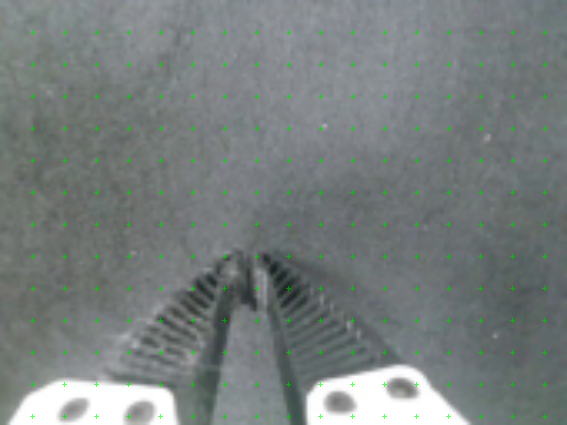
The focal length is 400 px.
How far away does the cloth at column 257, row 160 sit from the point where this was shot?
0.121 m

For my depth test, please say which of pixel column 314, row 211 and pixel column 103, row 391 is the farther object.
pixel column 314, row 211

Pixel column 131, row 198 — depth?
0.123 m

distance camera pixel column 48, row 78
0.116 m

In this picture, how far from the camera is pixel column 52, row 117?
0.118 m

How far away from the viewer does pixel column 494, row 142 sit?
0.121 m

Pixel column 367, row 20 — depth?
0.113 m

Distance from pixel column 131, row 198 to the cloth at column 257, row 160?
0.040 m

